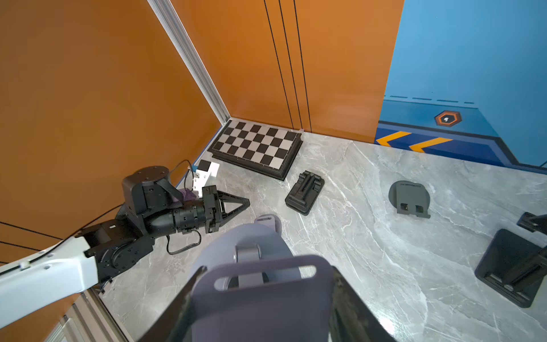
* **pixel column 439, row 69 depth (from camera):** 37.7 cm
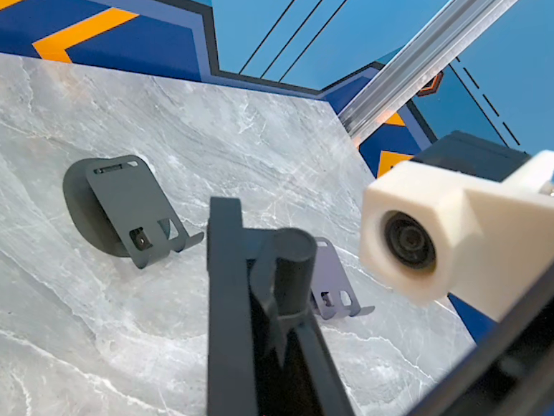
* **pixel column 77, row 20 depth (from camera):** 38.7 cm
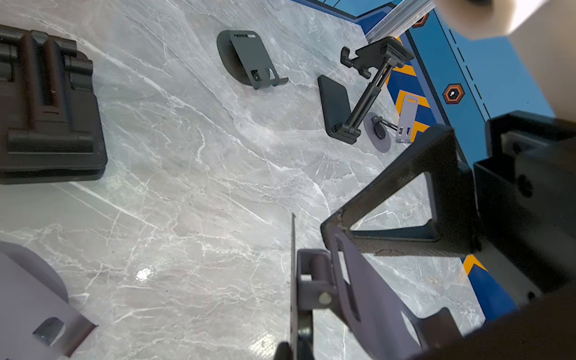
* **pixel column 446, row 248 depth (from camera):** 15.1 cm
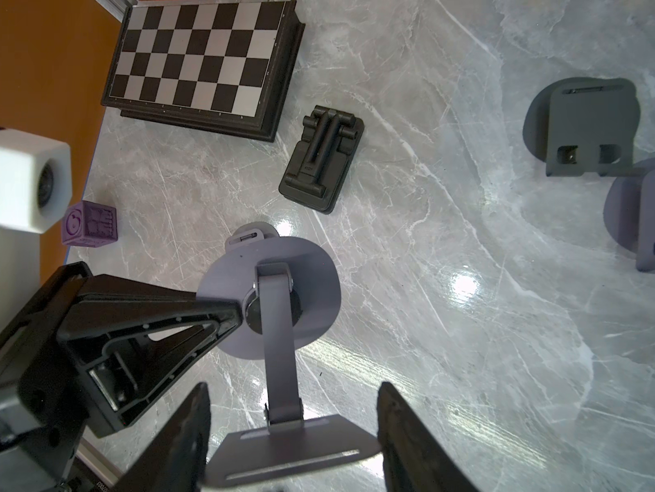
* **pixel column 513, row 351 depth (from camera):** 29.3 cm
